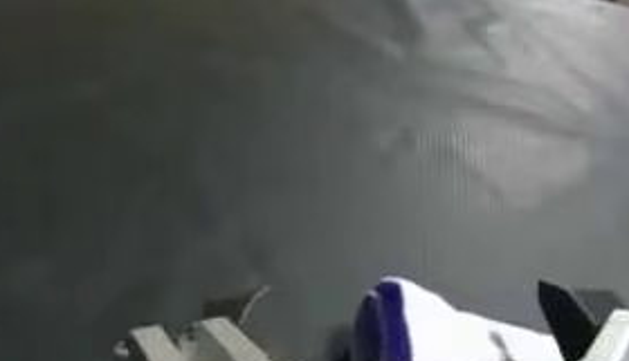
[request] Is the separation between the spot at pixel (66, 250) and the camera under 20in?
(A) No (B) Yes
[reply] B
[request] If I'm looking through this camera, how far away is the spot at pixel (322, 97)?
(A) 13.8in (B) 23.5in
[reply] A
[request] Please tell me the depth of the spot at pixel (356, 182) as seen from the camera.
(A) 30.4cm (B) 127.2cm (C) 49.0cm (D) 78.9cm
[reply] A
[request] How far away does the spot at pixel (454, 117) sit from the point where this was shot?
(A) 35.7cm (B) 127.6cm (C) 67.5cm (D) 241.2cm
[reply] A
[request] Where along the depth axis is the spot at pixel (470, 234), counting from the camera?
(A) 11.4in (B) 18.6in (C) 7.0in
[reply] A
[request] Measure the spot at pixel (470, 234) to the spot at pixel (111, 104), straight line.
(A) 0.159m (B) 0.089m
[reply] A
